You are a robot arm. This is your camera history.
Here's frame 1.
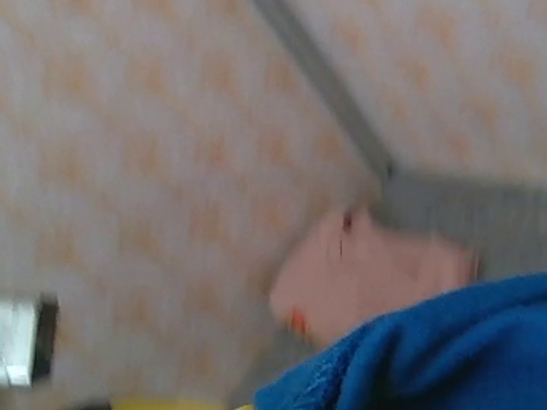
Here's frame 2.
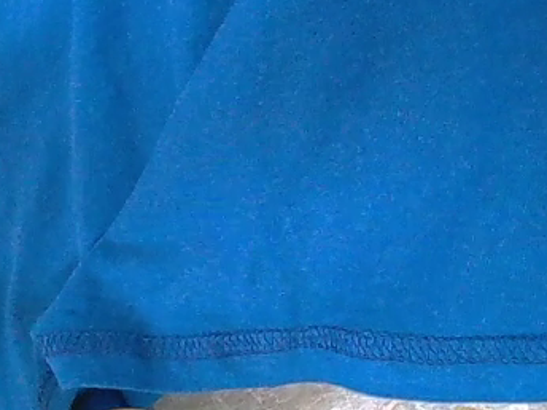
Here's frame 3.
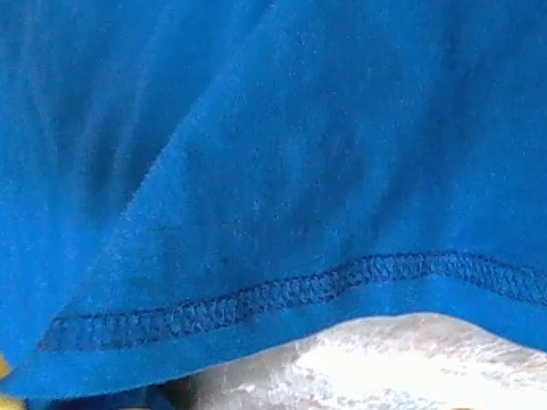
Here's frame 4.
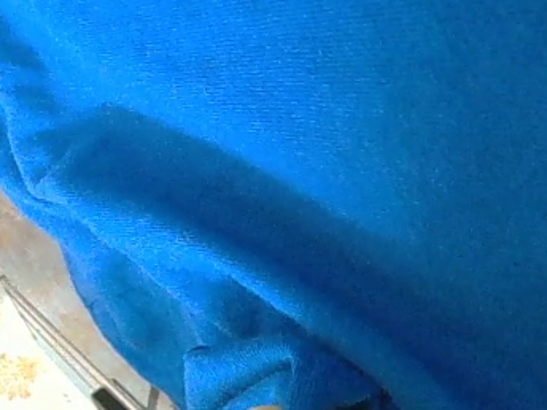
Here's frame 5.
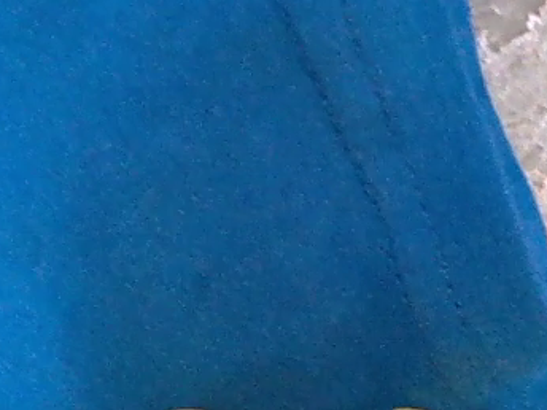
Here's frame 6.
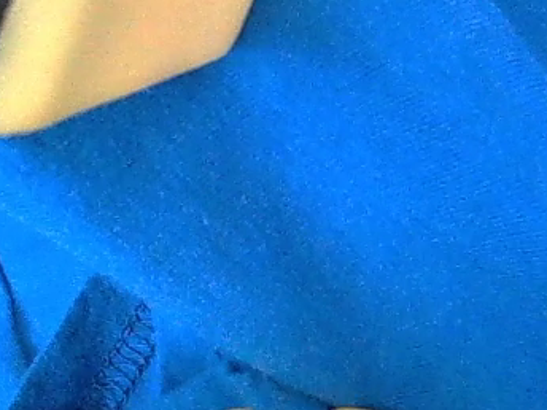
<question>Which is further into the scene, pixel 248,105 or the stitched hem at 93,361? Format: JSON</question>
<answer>{"value": "stitched hem at 93,361"}</answer>
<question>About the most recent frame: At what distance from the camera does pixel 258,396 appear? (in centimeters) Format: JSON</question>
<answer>{"value_cm": 8.9}</answer>
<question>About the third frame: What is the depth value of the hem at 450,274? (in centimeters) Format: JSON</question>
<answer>{"value_cm": 16.1}</answer>
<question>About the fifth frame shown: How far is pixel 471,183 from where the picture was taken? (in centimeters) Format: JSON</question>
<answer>{"value_cm": 8.9}</answer>
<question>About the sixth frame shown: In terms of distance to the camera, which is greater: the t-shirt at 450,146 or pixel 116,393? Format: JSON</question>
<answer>{"value": "pixel 116,393"}</answer>
